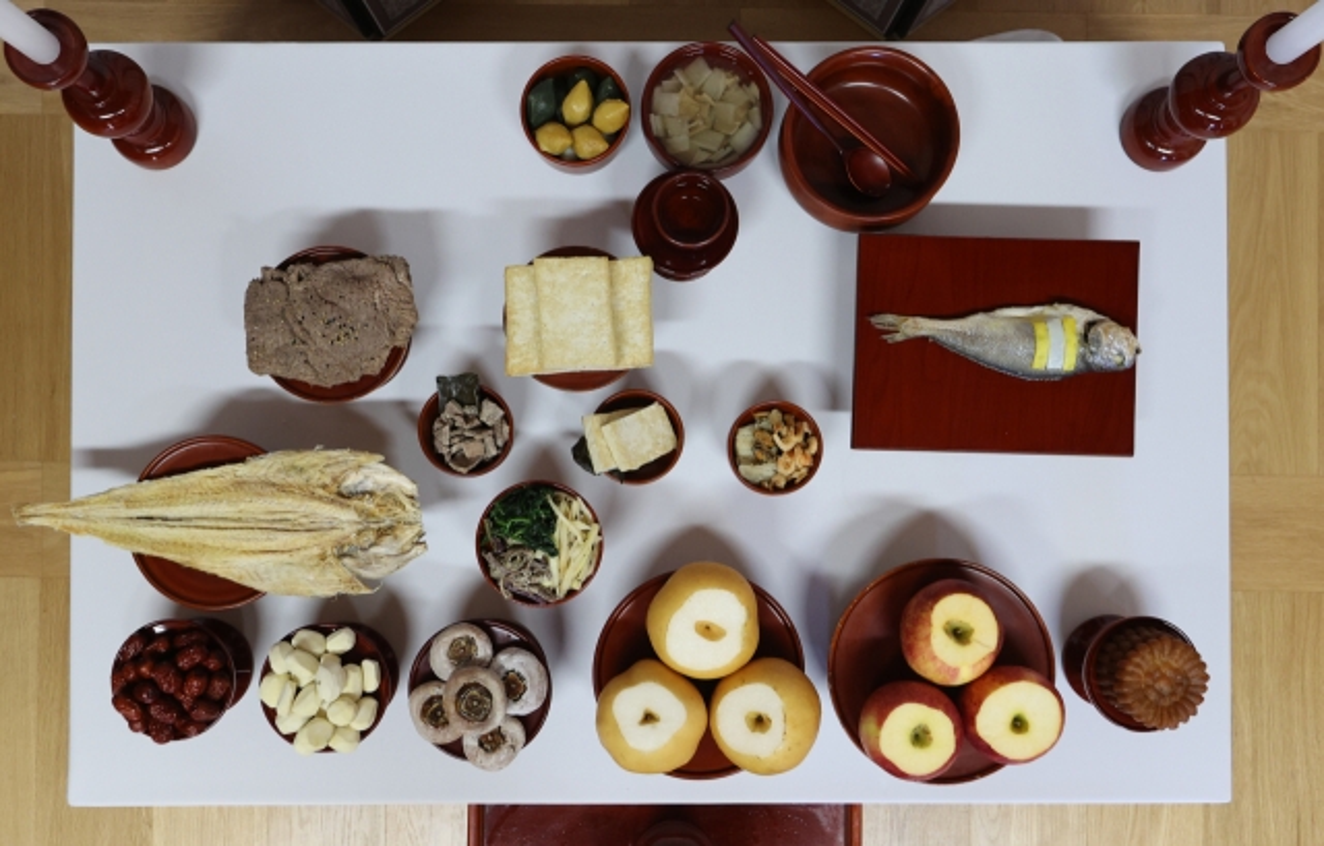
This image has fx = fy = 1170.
[INFO] width of the red square tray: 25.1 centimeters
[INFO] dist the bowl of red apple @ (944,673) to the red lacquered candlestick @ (1209,98): 53.1 centimeters
[INFO] estimated width of the bowl of red apple @ (944,673): 20.8 centimeters
[INFO] estimated depth of the red lacquered candlestick @ (1209,98): 97.8 centimeters
[INFO] the red square tray depth estimate: 101.8 centimeters
